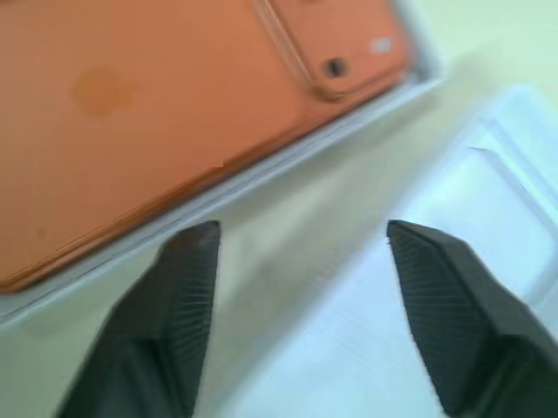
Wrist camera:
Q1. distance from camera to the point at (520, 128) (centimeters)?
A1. 15.7 cm

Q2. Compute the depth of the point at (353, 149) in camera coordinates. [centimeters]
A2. 14.4 cm

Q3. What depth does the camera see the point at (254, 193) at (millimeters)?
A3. 133 mm

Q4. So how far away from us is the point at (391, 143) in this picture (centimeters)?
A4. 14.8 cm

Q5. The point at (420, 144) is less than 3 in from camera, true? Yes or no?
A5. no

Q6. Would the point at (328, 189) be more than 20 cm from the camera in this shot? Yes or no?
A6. no

